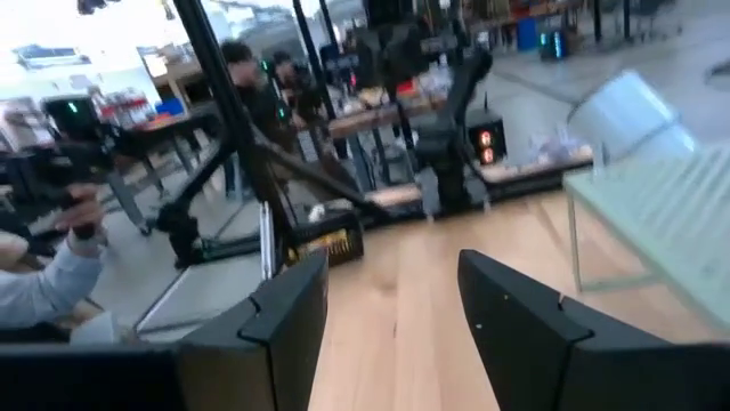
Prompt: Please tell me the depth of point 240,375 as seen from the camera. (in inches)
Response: 1.9 inches

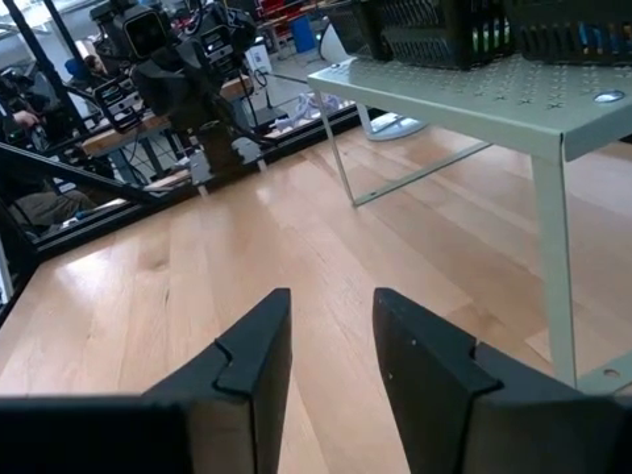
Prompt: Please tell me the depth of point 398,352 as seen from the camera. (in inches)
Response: 3.5 inches

